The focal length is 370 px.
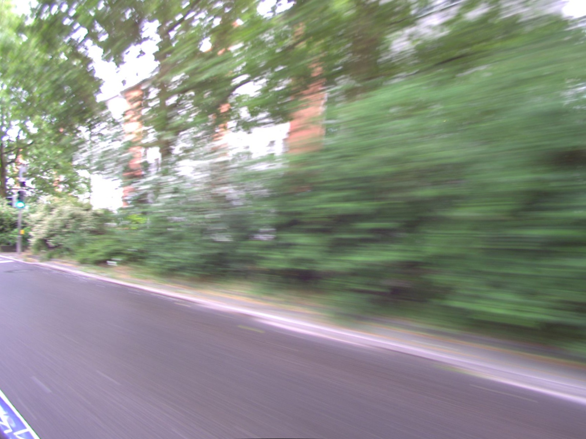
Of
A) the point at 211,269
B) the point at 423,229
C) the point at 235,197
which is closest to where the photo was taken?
the point at 423,229

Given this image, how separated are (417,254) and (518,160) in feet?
4.45

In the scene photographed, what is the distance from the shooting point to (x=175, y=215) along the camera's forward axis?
308 inches

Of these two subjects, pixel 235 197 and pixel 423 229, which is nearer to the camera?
pixel 423 229

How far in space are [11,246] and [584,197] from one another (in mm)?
23790

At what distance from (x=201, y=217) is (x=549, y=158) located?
18.4 feet

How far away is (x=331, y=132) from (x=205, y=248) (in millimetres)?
3966

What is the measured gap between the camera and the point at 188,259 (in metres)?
7.43

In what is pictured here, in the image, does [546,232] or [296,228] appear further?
[296,228]

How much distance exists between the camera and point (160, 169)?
31.4ft

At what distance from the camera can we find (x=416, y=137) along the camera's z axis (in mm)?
4185

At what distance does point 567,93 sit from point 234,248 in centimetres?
613

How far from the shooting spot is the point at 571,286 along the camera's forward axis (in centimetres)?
335

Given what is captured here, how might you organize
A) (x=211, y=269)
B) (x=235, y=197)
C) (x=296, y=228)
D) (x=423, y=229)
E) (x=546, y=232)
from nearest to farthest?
1. (x=546, y=232)
2. (x=423, y=229)
3. (x=296, y=228)
4. (x=211, y=269)
5. (x=235, y=197)

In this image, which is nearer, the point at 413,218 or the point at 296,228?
the point at 413,218

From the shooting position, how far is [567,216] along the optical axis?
3.70 meters

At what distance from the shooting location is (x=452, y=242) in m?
4.16

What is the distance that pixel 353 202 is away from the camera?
4.80 m

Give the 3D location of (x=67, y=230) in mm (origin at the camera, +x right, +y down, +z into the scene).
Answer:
(-8109, 394, 12871)

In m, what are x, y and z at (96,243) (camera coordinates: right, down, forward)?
(-6.68, 0.78, 12.21)

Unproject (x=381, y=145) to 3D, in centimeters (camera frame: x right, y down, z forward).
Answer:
(120, -97, 498)

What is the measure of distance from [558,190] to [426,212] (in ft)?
4.30

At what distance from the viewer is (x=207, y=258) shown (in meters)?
7.38
